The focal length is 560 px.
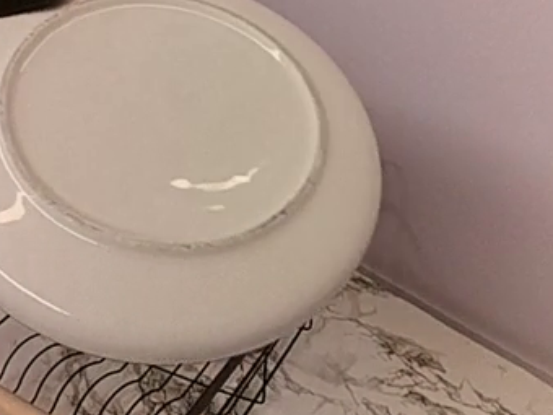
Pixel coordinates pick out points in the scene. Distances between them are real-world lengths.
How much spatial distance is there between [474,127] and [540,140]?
78 mm

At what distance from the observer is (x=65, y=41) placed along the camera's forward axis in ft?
0.72

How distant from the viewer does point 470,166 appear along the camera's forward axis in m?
0.58

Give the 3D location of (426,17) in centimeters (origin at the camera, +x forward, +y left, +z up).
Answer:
(55.4, -15.9, 20.0)

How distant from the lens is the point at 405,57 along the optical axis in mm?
595

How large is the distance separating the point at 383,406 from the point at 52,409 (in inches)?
13.47

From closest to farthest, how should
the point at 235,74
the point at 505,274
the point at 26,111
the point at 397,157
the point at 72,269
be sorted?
the point at 72,269 → the point at 26,111 → the point at 235,74 → the point at 505,274 → the point at 397,157

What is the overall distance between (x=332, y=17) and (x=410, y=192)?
0.23 meters

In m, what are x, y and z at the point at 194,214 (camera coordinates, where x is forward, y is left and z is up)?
(0.196, 0.029, -0.002)

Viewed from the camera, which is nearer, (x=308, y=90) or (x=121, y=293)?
(x=121, y=293)

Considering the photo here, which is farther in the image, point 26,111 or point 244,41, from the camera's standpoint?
point 244,41

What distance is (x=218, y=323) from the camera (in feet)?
0.61

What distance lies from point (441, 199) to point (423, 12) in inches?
8.37

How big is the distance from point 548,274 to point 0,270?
53.2 cm

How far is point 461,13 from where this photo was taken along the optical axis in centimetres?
52.0

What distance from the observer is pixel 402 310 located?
674 millimetres

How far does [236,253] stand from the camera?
0.644ft

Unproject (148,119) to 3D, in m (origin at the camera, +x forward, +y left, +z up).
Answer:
(0.210, 0.049, 0.033)

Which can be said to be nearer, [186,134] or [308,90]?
[186,134]

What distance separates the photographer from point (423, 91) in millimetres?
594

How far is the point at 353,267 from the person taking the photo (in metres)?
0.22

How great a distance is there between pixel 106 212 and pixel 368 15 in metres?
0.51

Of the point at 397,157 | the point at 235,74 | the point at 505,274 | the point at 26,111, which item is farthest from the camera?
the point at 397,157
